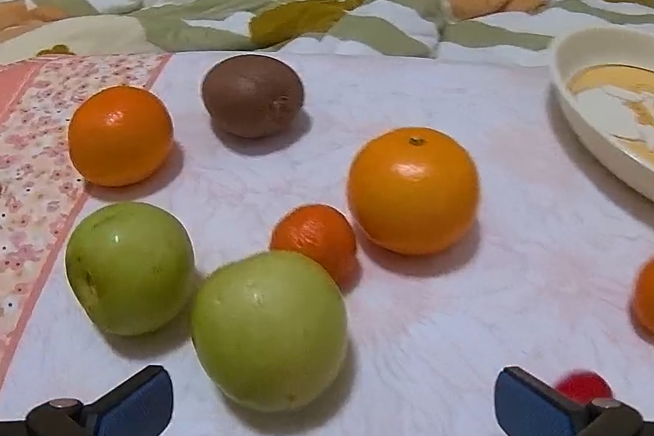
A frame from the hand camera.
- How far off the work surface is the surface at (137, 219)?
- about 1.8 in
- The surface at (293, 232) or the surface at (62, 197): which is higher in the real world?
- the surface at (293, 232)
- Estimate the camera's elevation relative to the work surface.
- about 7.3 in
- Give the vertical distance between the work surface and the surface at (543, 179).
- about 0.0 in
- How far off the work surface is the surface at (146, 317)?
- about 0.8 in
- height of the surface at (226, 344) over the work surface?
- about 1.5 in
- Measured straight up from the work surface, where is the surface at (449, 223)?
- about 1.1 in
